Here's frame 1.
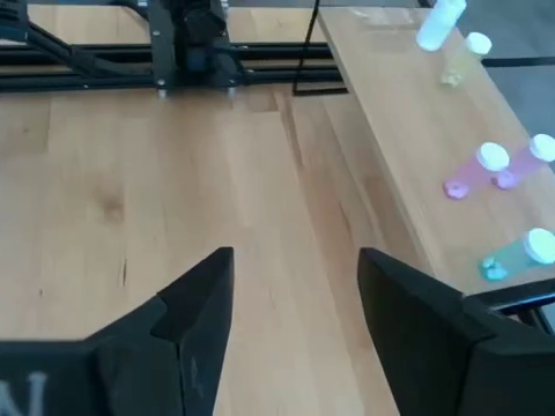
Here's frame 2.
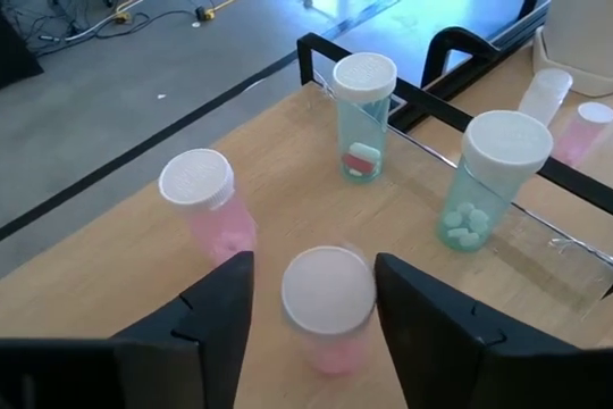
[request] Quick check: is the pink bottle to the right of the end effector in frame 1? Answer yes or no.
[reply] Yes.
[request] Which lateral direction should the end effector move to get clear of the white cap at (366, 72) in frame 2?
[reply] left
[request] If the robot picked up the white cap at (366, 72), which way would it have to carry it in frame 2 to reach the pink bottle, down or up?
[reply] down
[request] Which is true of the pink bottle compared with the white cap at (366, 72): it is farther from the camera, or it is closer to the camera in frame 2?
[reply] closer
